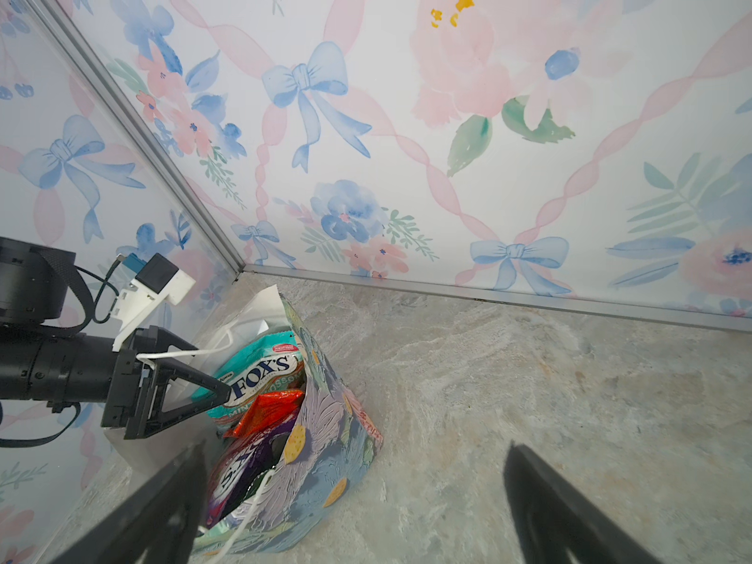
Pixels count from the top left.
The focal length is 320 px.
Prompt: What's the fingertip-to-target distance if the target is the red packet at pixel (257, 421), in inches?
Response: It's 11.9 inches.

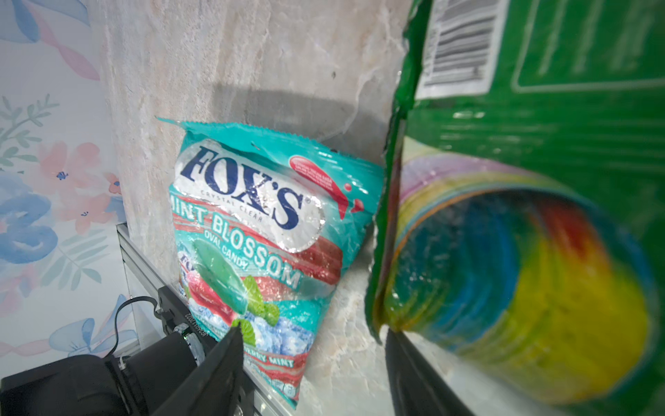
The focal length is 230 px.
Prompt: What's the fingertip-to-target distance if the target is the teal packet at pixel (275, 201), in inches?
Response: It's 2.2 inches.

